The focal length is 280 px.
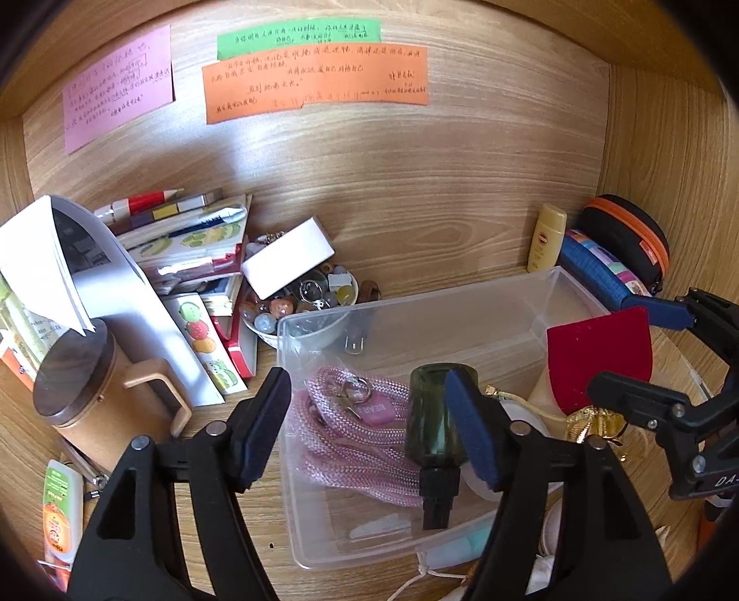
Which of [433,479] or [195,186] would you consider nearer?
[433,479]

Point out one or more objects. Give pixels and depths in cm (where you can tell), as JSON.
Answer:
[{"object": "orange note", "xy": [316, 82], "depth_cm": 19.2}, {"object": "green note", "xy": [299, 37]}, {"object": "pink note", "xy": [119, 87]}]

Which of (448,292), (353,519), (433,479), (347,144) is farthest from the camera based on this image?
(347,144)

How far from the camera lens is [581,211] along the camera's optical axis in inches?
13.57

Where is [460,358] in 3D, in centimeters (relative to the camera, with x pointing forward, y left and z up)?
(24.8, -8.3, -5.4)

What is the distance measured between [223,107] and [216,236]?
0.421ft

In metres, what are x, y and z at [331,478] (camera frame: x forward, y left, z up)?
(0.112, 0.018, -0.083)

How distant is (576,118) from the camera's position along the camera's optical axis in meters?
0.25

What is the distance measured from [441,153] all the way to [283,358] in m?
0.25

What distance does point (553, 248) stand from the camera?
30.8 centimetres

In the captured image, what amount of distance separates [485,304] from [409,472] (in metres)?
0.15

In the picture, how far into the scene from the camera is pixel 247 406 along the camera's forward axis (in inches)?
3.37

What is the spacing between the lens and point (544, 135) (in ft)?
0.87

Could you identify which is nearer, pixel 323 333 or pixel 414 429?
pixel 414 429

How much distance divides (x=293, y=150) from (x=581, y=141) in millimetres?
385

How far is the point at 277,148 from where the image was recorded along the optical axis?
0.22 m

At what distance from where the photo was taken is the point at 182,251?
0.15m

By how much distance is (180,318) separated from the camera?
6.61 inches
